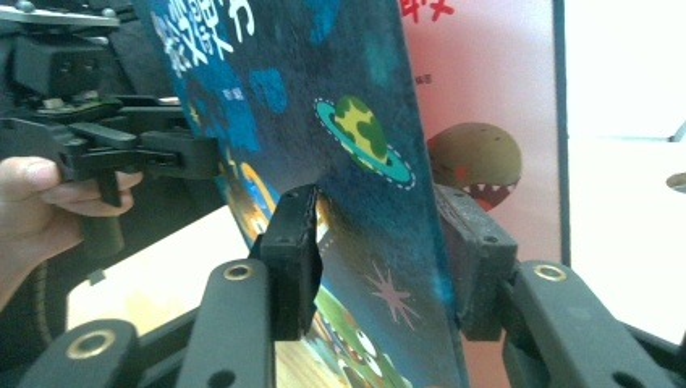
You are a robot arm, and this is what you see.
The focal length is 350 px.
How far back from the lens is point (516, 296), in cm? Its depth is about 6.8 centimetres.
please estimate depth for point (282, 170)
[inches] Estimated at 5.6 inches.
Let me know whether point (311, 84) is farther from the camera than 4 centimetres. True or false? True.
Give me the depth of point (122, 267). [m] 0.517 metres, roughly.
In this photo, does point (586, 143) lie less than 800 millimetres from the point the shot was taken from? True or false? True.
